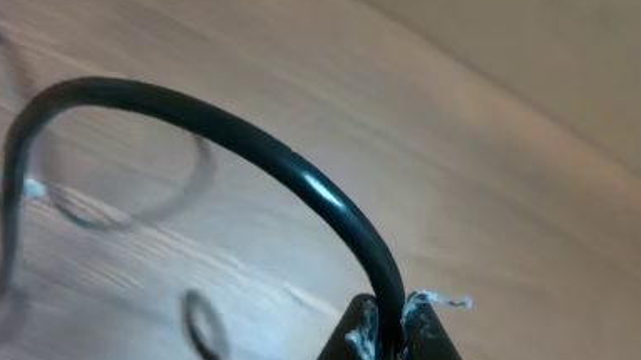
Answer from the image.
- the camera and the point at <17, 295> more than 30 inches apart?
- nope
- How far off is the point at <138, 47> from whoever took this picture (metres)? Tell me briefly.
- The point at <138, 47> lies at roughly 0.598 metres from the camera.
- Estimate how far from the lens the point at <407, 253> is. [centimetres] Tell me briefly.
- Seen from the camera, the point at <407, 253> lies at a depth of 63.8 centimetres.
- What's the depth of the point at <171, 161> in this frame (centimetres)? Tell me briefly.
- The point at <171, 161> has a depth from the camera of 57.8 centimetres.
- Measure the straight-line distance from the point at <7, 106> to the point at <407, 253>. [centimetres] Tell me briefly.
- The Euclidean distance from the point at <7, 106> to the point at <407, 253> measures 43.0 centimetres.
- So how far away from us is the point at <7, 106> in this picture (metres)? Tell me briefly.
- The camera is separated from the point at <7, 106> by 0.543 metres.
